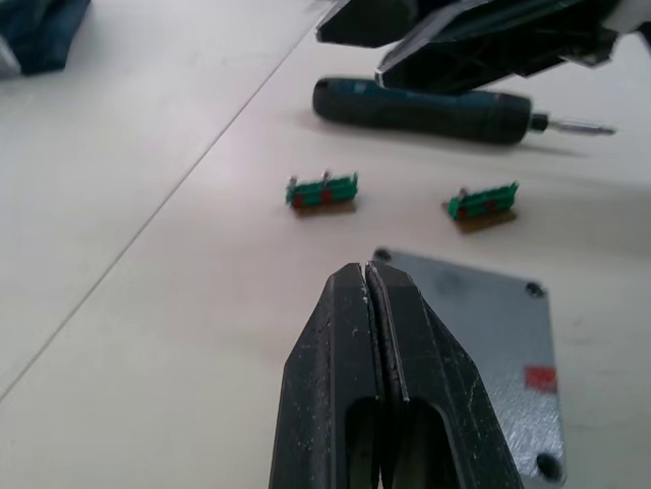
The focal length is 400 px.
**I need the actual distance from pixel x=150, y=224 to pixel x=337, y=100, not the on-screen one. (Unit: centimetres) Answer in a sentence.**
A string stretched from pixel x=150, y=224 to pixel x=337, y=100 would measure 17.6 cm.

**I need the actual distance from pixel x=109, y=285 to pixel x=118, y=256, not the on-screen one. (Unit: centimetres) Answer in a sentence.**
A string stretched from pixel x=109, y=285 to pixel x=118, y=256 would measure 2.5 cm.

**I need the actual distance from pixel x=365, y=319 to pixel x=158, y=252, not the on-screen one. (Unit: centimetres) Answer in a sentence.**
A string stretched from pixel x=365, y=319 to pixel x=158, y=252 would measure 22.1 cm.

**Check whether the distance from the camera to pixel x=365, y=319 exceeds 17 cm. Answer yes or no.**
No

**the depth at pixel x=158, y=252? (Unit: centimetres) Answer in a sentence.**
Measured from the camera, pixel x=158, y=252 is 25.9 cm away.

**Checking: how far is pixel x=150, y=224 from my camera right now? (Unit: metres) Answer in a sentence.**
From the viewpoint of this photo, pixel x=150, y=224 is 0.278 m away.

